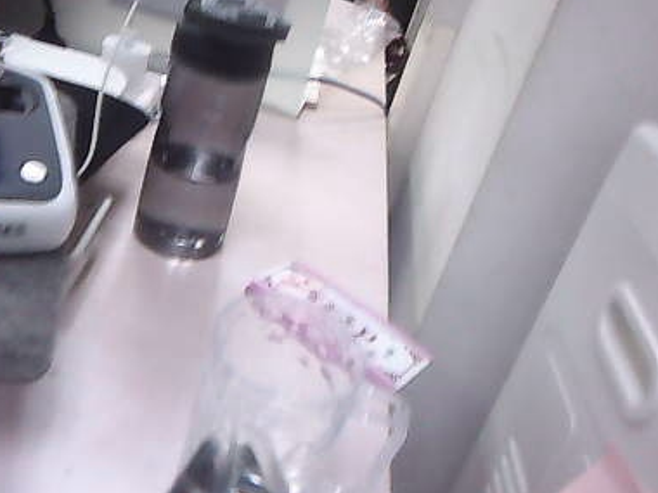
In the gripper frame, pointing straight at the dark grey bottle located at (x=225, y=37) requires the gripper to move down.
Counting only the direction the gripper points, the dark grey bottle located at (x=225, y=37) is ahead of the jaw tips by 418 mm.
